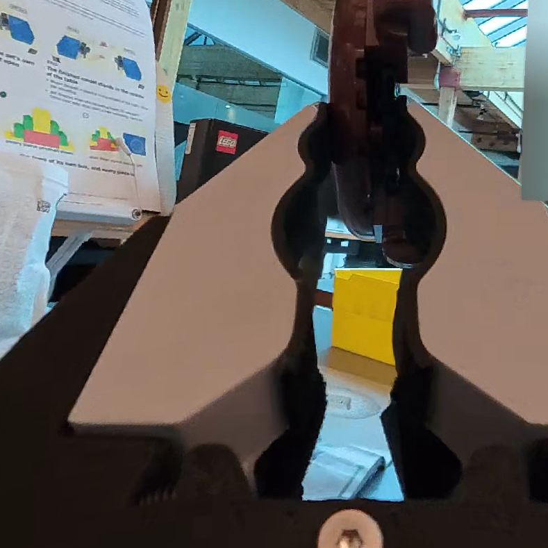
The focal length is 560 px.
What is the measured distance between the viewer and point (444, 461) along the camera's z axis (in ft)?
0.966

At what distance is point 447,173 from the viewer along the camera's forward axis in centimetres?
9.9

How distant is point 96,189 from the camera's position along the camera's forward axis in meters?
0.631

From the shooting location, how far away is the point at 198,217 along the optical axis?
9.8 cm

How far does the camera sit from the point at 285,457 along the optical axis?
38.8 centimetres

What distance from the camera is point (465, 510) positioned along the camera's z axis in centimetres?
5.6

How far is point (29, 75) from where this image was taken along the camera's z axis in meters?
0.587

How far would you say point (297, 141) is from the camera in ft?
0.368

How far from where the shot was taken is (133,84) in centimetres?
68.1
